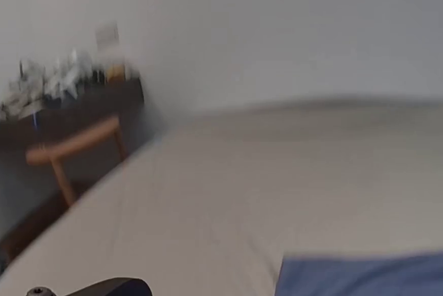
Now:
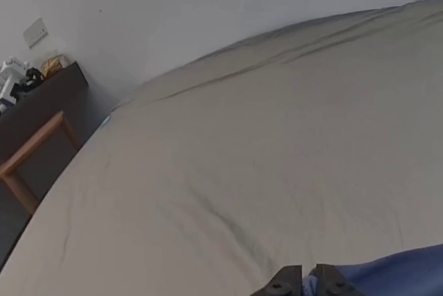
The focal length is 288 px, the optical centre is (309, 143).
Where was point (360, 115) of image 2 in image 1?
[385, 198]
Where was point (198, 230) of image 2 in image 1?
[247, 259]
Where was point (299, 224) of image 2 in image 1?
[327, 271]
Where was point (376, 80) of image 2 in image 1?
[404, 170]
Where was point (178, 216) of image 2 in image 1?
[230, 245]
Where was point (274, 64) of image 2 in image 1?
[321, 134]
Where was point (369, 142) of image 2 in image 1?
[388, 222]
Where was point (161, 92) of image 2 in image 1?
[216, 130]
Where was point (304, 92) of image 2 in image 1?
[344, 168]
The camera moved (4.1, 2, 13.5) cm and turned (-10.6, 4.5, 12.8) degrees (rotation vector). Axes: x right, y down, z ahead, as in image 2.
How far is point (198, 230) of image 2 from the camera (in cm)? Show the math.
In image 1: (247, 259)
Lens distortion: too large to triangulate
Depth by eye ≈ 35.8 cm
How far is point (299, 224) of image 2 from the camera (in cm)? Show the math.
In image 1: (327, 271)
Lens distortion: too large to triangulate
Depth by eye ≈ 32.9 cm
